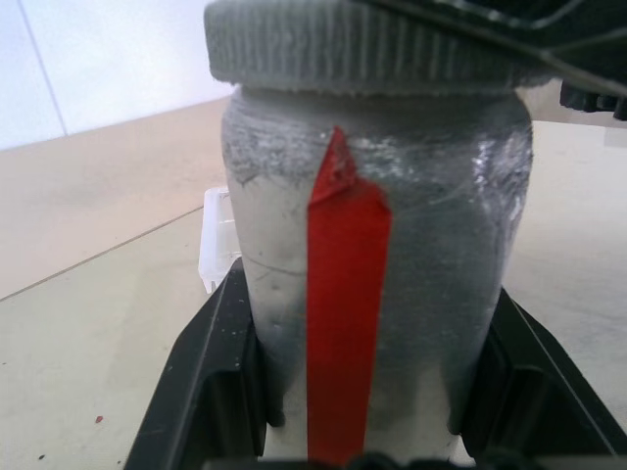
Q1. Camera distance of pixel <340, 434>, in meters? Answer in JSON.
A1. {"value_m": 0.063}

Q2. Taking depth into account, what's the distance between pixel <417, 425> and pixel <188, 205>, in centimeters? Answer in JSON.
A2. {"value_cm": 30.6}

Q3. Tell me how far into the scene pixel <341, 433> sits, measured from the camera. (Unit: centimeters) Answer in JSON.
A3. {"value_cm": 6.3}

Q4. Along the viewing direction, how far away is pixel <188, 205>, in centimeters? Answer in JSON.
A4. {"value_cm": 33.7}

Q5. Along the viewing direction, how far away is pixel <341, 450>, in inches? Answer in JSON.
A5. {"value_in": 2.6}

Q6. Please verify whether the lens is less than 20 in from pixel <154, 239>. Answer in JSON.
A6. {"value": true}

